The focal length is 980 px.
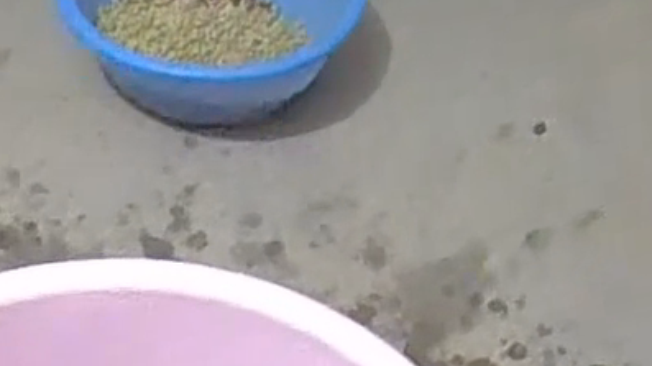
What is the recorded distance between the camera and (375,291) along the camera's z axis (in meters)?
1.000

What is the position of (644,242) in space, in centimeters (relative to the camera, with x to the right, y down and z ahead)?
(33.2, 6.1, 105.0)

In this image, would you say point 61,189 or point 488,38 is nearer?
point 61,189

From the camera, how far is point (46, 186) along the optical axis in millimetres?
1073

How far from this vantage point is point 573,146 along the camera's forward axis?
112.4cm

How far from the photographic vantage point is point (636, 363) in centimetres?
96.2

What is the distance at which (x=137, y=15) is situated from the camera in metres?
1.171

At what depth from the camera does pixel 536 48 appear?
122.5 cm

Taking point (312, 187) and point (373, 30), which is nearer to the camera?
point (312, 187)

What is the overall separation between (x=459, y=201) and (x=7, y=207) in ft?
1.604

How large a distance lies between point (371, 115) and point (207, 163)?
21.8 centimetres

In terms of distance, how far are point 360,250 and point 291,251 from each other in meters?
0.072

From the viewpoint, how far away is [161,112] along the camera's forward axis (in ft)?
3.708

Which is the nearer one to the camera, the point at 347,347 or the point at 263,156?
the point at 347,347

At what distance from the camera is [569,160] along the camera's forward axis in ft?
3.639

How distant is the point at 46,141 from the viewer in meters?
1.114

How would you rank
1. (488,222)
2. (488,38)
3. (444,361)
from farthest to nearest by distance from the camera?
(488,38) > (488,222) > (444,361)

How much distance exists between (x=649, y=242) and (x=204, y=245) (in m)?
0.465

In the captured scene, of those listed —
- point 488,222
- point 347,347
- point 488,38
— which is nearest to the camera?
point 347,347

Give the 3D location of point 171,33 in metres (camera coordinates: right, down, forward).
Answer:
(-0.180, -0.174, 1.129)

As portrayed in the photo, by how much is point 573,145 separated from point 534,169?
5.8cm

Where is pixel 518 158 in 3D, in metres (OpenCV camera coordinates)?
(0.216, -0.029, 1.122)

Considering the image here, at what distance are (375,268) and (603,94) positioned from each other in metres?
0.367
